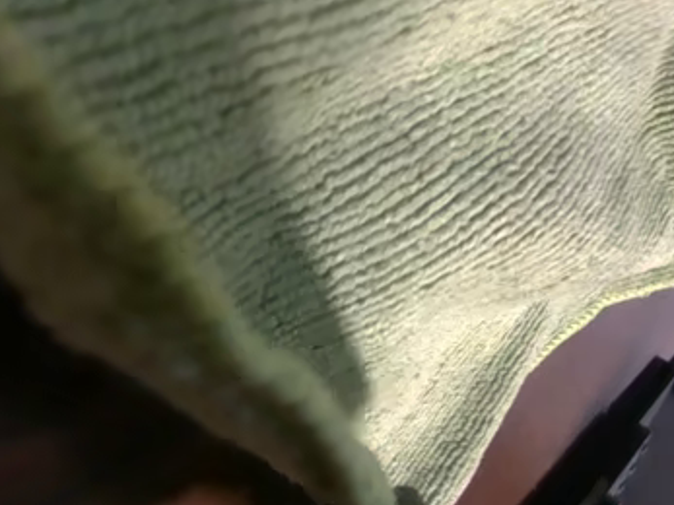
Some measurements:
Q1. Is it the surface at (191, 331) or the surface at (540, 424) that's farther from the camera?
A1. the surface at (540, 424)

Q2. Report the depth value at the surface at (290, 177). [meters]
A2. about 0.076 meters

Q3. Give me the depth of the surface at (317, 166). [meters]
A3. about 0.077 meters

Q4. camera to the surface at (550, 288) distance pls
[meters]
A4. about 0.127 meters

